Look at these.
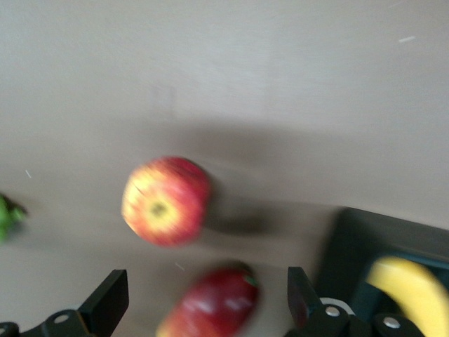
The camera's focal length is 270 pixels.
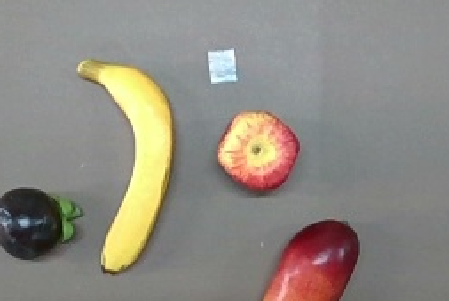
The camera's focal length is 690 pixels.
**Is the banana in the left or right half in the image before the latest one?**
right

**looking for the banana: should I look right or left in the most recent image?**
left

